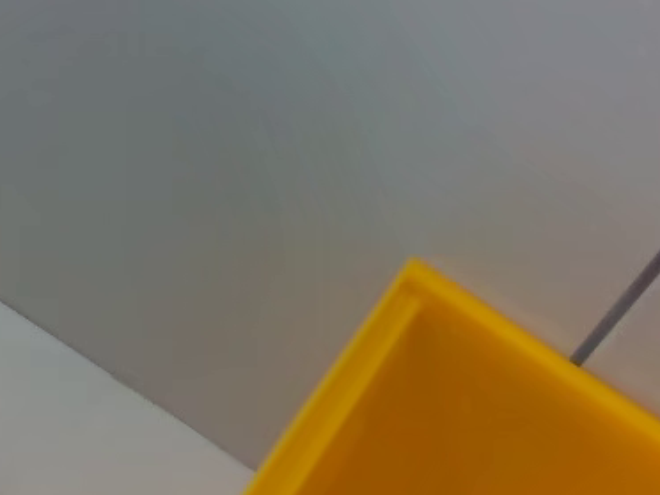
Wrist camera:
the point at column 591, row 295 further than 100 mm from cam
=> Yes
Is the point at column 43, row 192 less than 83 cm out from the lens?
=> Yes
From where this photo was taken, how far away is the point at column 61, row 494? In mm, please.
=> 350 mm
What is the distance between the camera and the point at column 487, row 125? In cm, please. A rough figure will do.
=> 26 cm
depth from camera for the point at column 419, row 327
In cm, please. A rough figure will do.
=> 30 cm
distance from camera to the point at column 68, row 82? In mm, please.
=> 310 mm
